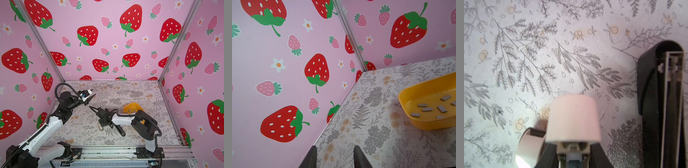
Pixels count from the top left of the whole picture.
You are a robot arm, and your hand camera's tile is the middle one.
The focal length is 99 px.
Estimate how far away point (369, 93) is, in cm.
62.3
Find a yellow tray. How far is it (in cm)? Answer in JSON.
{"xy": [428, 123], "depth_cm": 29.6}
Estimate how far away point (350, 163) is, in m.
0.388
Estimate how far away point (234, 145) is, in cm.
38.4
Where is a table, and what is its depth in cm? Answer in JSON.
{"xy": [374, 123], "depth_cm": 45.3}
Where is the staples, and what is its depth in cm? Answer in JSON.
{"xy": [442, 108], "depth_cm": 34.3}
